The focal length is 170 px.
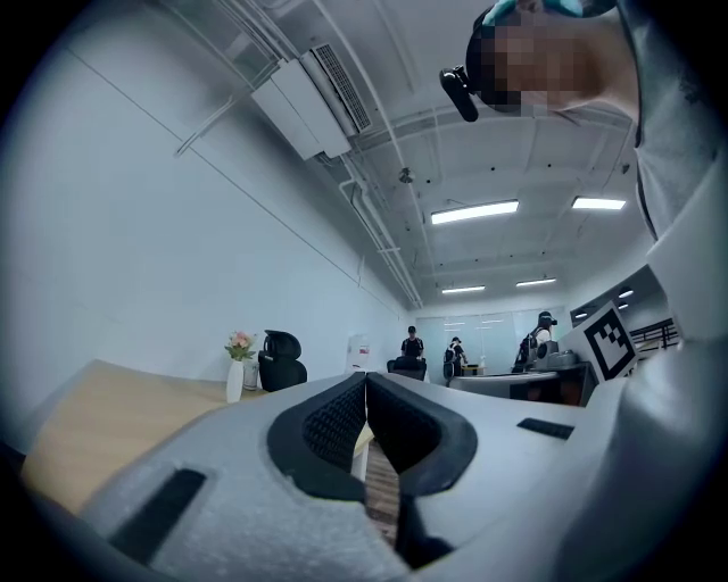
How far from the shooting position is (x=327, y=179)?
2.128m

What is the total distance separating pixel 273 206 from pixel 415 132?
1831 millimetres

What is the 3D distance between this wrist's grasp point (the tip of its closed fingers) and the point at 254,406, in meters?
0.076

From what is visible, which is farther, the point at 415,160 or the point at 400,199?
the point at 400,199

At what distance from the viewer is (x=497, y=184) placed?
7.213 feet

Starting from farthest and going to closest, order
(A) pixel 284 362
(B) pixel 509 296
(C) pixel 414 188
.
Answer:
1. (B) pixel 509 296
2. (C) pixel 414 188
3. (A) pixel 284 362

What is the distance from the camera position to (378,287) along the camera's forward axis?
356.1cm

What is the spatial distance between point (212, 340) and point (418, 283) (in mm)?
5280

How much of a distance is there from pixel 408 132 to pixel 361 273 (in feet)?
7.114

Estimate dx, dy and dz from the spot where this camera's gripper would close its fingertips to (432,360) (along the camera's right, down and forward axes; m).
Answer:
(2.120, 2.191, 4.771)

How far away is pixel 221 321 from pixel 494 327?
6.054 metres

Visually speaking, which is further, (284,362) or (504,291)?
(504,291)

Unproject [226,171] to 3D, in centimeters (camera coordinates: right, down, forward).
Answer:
(-105.7, -91.0, 96.0)

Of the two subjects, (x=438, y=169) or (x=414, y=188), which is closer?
(x=438, y=169)

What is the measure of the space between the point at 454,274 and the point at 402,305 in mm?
1909

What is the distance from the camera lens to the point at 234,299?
3.450ft

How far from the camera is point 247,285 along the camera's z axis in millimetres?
1154

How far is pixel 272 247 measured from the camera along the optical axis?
1382 millimetres

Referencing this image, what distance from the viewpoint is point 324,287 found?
201.4 cm

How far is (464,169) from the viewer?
212.3 cm

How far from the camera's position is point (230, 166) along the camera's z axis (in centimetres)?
98.0

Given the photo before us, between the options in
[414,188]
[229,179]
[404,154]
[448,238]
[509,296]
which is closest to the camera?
[229,179]

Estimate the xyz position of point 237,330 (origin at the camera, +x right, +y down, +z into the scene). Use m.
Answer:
(-0.899, 0.296, 1.042)

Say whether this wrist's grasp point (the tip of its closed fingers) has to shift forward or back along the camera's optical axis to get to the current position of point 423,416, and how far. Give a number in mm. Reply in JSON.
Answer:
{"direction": "back", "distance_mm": 52}

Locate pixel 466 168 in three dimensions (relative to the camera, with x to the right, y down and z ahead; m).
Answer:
(1.582, -1.847, 2.094)

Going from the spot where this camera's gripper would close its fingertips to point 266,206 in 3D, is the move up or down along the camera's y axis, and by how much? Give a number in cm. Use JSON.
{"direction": "up", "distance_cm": 78.8}

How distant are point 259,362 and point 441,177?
326.8 cm
